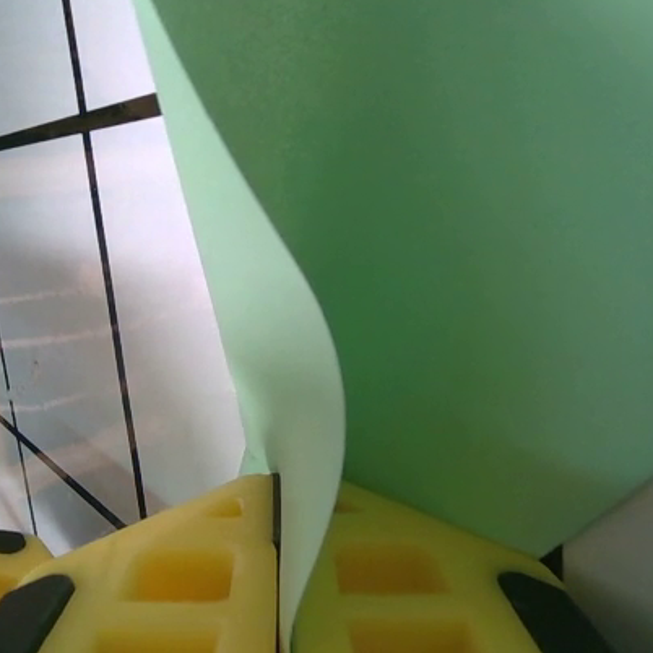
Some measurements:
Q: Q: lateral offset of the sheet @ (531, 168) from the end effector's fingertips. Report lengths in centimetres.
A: Right by 2.2 centimetres
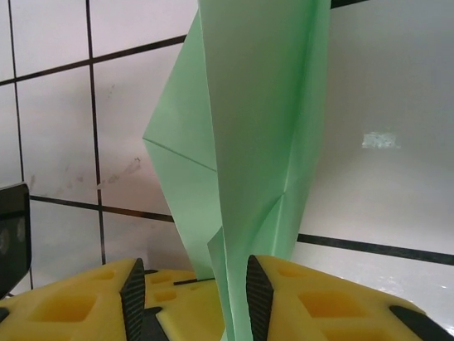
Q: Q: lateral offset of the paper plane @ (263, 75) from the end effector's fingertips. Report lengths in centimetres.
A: Right by 3.0 centimetres
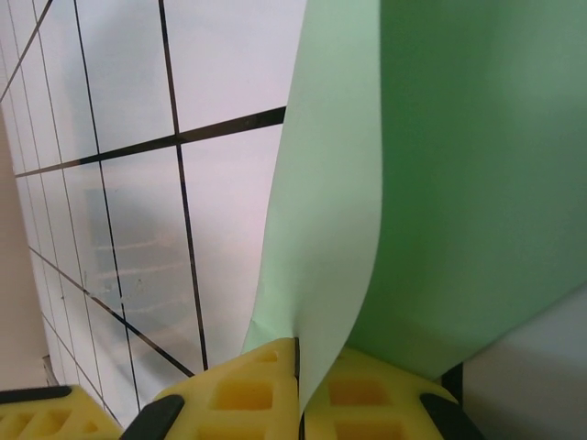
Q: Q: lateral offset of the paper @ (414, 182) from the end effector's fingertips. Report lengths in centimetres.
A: Right by 1.9 centimetres
